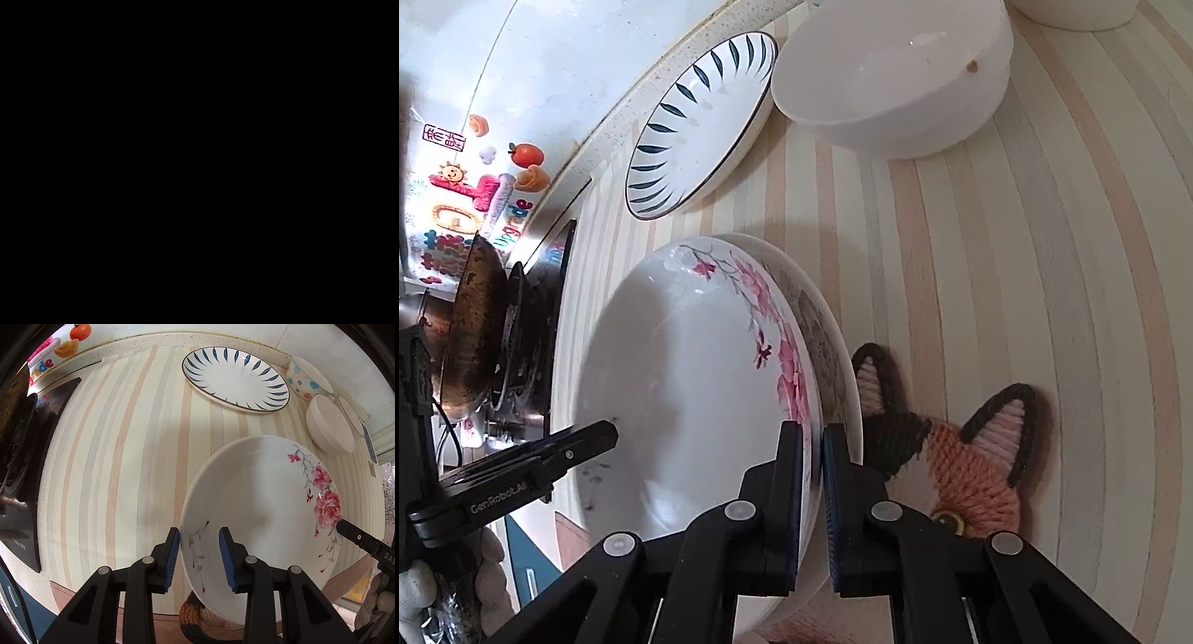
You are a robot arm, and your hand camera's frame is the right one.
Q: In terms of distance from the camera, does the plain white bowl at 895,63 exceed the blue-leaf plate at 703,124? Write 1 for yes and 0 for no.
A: 0
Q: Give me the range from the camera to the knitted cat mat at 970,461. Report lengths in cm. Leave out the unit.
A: 14.1
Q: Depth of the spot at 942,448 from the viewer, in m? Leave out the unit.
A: 0.149
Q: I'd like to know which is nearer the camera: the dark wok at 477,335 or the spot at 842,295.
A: spot at 842,295
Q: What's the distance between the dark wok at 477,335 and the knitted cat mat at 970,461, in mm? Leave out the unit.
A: 555
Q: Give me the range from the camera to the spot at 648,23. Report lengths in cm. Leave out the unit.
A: 29.6
